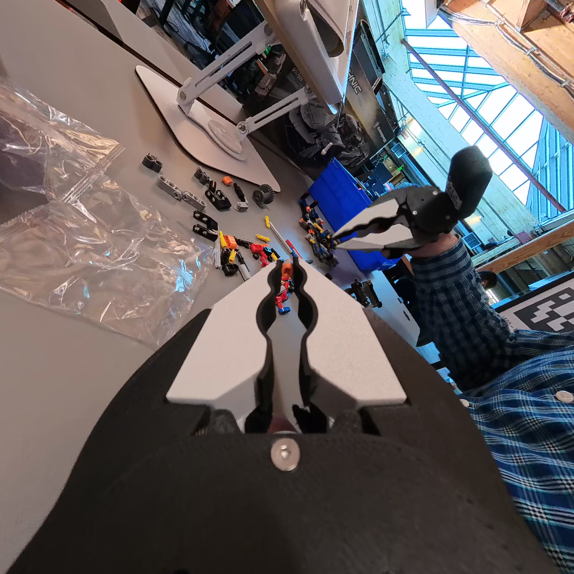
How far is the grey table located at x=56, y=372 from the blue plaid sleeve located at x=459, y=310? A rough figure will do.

487mm

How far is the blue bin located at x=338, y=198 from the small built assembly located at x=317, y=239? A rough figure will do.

215mm

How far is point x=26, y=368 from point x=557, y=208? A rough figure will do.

7066mm

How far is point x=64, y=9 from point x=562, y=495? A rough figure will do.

639mm

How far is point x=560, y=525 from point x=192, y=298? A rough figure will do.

296mm

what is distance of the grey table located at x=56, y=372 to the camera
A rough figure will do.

104mm

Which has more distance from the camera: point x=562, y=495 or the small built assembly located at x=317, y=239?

The small built assembly located at x=317, y=239

